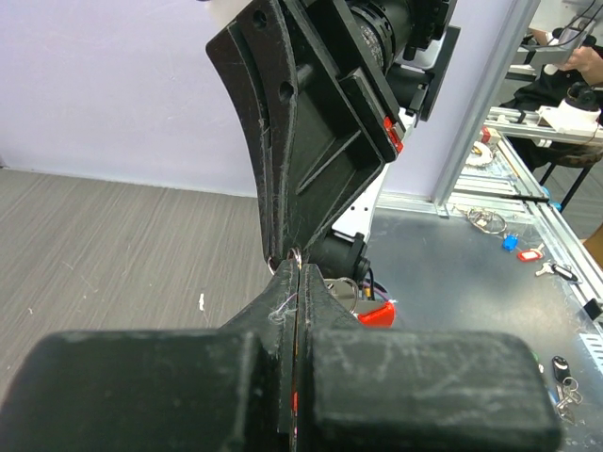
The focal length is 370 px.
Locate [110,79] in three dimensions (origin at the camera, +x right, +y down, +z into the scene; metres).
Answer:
(-0.358, -0.278, 0.687)

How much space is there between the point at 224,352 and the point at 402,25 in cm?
25.7

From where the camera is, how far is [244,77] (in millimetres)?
177

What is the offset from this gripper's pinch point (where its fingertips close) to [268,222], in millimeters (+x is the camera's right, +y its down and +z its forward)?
(-12, -19, 19)

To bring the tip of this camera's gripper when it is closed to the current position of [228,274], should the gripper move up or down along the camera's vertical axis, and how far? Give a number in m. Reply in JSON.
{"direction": "down", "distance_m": 0.063}

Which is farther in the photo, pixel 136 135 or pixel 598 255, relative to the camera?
pixel 598 255

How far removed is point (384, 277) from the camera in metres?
0.66

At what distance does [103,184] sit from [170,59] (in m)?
0.30

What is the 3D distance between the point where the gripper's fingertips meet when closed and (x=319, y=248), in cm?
35.7

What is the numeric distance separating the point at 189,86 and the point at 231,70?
56.8cm

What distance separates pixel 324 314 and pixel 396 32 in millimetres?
205

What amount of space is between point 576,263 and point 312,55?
31.48 inches

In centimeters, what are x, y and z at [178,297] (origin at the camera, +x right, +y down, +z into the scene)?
(-19.4, 11.0, 58.3)

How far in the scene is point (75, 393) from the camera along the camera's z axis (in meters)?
0.03

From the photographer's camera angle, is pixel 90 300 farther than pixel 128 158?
No

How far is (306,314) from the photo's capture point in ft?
0.30

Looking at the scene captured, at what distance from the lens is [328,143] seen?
186 mm

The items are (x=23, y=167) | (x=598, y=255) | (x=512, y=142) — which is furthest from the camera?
(x=512, y=142)

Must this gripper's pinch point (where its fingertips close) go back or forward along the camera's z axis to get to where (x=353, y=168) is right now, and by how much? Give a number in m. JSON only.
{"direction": "forward", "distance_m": 0.045}

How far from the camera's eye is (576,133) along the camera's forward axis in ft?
3.70

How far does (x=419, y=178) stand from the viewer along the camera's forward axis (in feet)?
2.66

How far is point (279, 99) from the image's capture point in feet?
0.55

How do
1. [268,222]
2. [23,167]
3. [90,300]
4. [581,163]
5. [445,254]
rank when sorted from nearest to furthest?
[268,222]
[90,300]
[445,254]
[23,167]
[581,163]

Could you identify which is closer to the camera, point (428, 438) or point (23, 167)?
point (428, 438)

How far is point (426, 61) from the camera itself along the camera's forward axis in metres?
0.46

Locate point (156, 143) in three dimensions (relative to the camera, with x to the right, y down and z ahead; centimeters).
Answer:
(-30.3, -17.5, 77.0)
